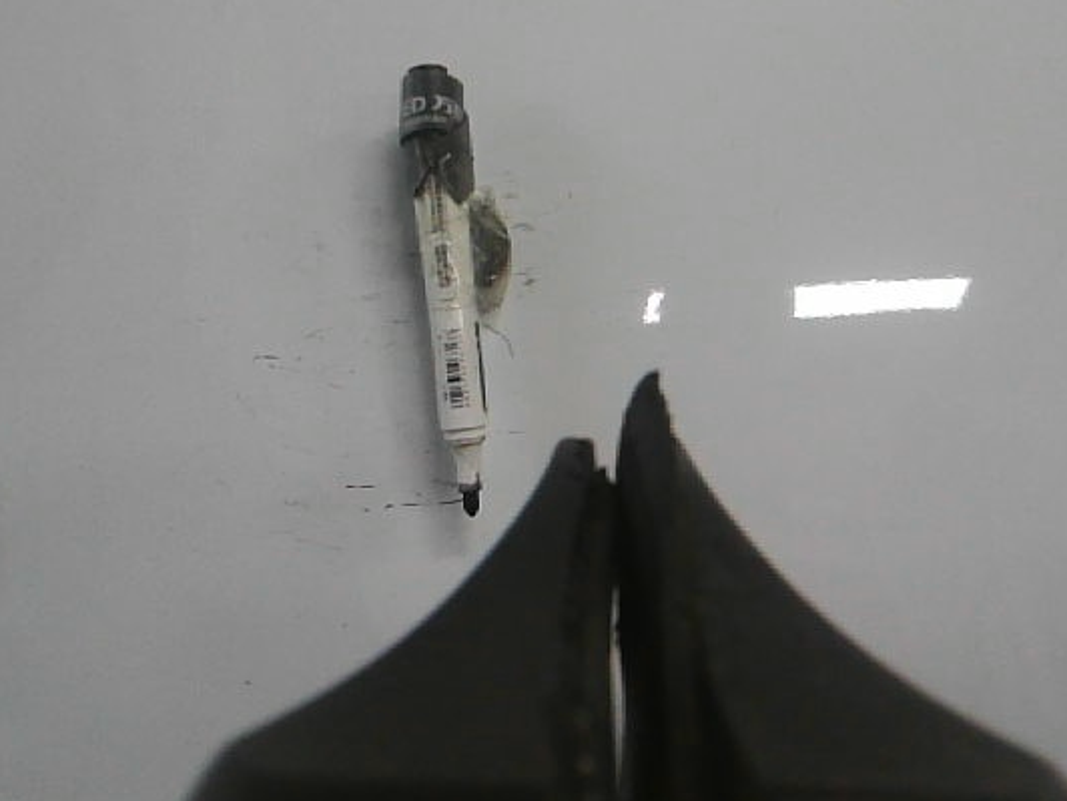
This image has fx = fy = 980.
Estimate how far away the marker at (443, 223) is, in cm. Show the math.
Real size: about 13.7 cm
Endpoints: (426, 64), (476, 513)
Size in pixels = sqrt((476 - 426)^2 + (513 - 64)^2) = 452 px
Distance = focal length * real size / size in pixels = 980 * 13.7 / 452 = 29.7 cm
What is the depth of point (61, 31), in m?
0.33
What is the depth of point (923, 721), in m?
0.06
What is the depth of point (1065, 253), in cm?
33.2
